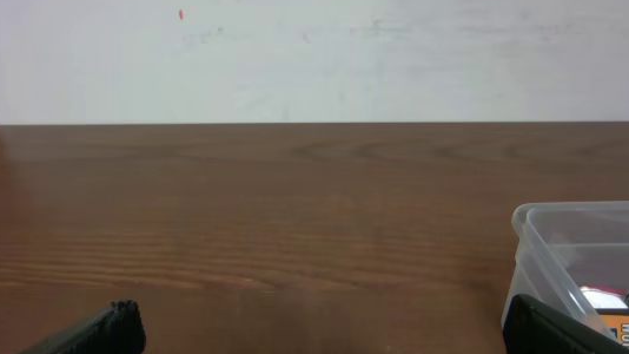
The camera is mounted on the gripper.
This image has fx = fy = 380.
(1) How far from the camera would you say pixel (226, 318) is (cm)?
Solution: approx. 30.2 centimeters
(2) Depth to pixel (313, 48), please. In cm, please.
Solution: approx. 57.8 centimeters
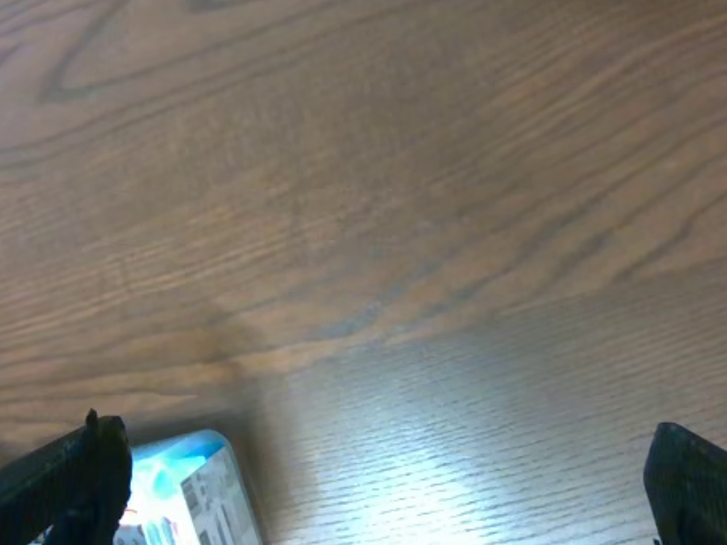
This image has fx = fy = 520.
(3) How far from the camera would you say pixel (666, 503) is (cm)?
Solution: approx. 8.7 centimeters
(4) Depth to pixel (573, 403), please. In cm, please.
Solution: approx. 30.0 centimeters
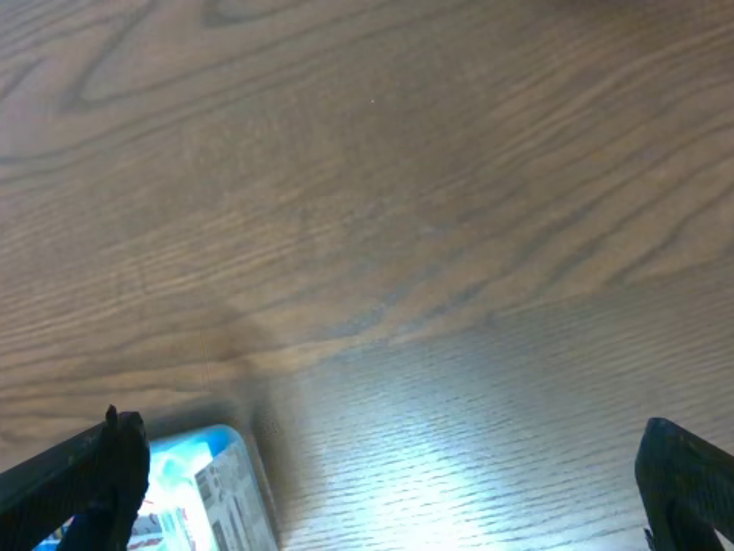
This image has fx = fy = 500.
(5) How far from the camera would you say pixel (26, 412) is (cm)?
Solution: approx. 42.6 centimeters
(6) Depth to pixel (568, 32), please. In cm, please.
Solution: approx. 28.6 centimeters
